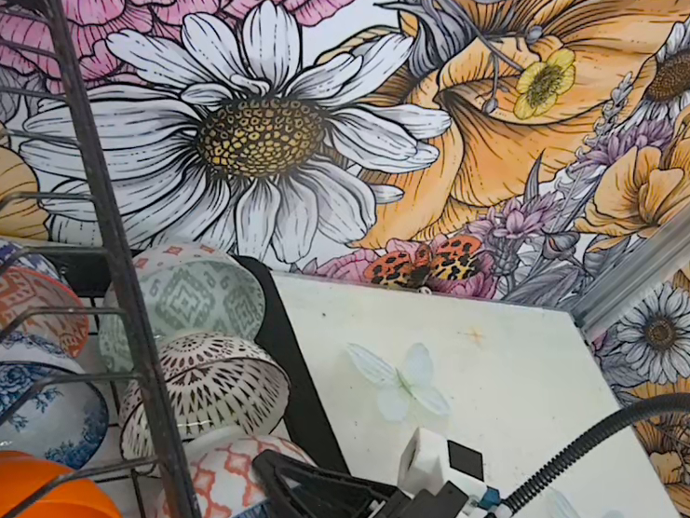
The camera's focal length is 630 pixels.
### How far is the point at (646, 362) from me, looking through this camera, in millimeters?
841 millimeters

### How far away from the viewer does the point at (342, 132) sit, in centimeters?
54.6 centimeters

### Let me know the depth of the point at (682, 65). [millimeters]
611 millimeters

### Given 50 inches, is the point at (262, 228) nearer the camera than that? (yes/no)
yes

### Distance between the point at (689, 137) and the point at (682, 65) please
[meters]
0.112 meters

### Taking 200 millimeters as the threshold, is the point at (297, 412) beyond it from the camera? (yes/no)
yes

